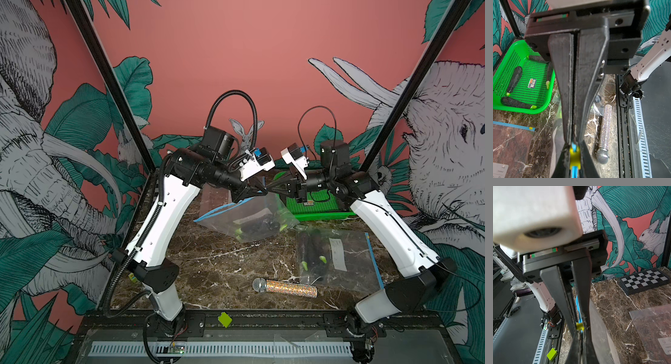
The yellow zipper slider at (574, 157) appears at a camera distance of 78 mm.
